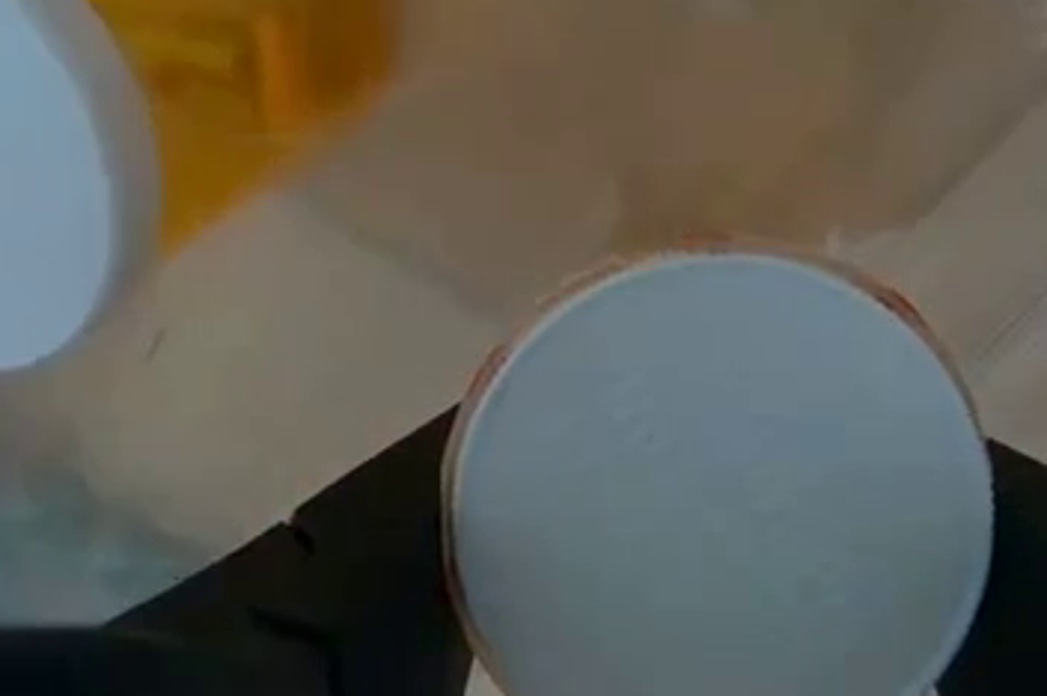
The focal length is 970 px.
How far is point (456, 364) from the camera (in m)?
0.165
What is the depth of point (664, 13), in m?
0.135
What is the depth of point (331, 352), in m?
0.168
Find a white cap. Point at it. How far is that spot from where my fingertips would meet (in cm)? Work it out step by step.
Where the fingertips would meet: pixel (703, 460), depth ~ 11.0 cm
White cap: pixel (718, 513), depth ~ 7.8 cm
Forward = object depth - fingertip depth = 7.8 - 11.0 = -3.2 cm
Right of the fingertips ~ -0.2 cm
Down from the fingertips ~ -0.1 cm
Distance = sqrt(forward**2 + right**2 + down**2) = sqrt((-3.2)**2 + (-0.2)**2 + (-0.1)**2) = 3.2 cm
